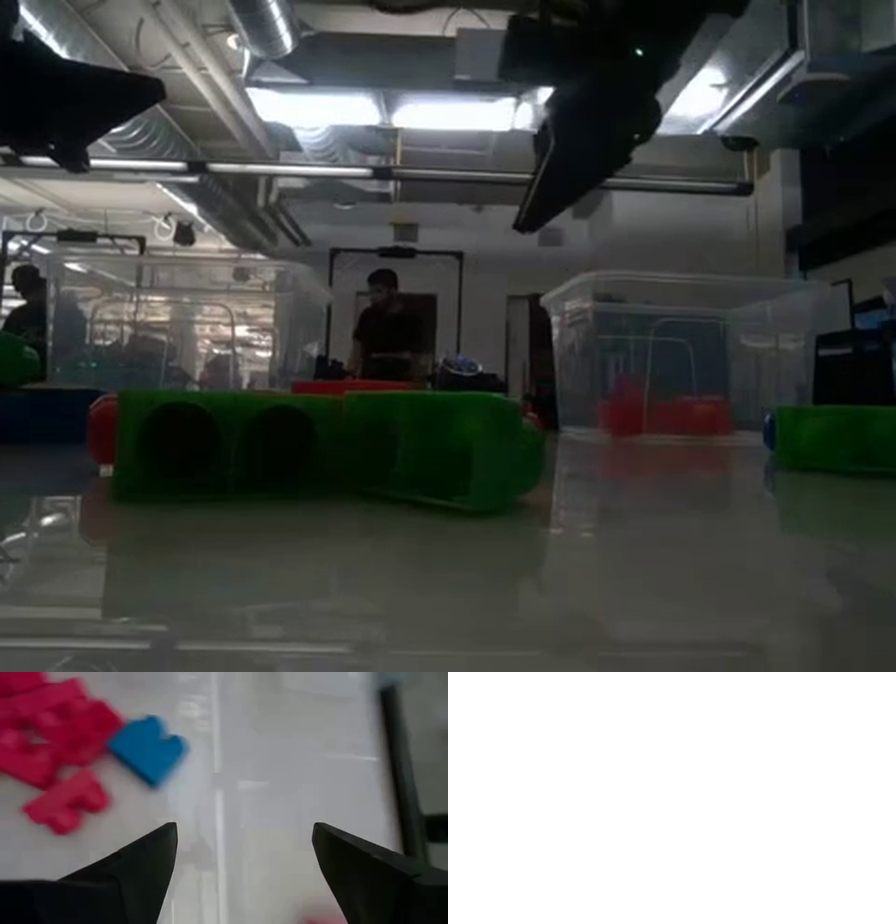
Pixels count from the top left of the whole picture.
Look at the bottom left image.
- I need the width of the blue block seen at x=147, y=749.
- 6.4 cm
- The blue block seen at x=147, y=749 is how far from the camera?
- 22.7 cm
